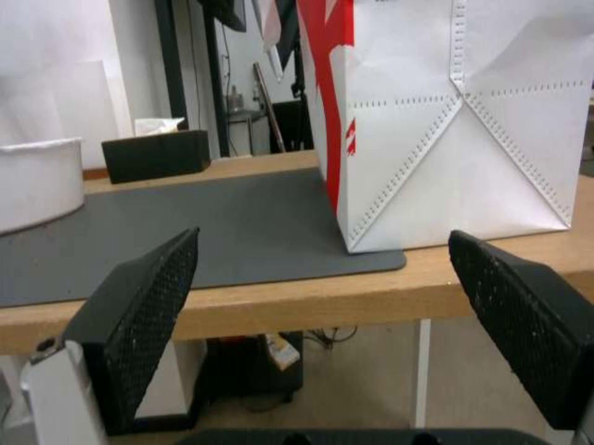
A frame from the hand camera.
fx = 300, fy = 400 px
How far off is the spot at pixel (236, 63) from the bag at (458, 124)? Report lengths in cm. Around 281.7 centimeters.
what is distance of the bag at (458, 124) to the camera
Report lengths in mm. Around 242 millimeters.
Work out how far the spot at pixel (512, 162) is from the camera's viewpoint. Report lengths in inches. Around 9.8 inches.
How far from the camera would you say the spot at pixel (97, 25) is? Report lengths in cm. Around 84.0 centimeters.
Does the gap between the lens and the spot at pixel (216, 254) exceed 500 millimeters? No.
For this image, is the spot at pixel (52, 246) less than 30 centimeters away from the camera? No.
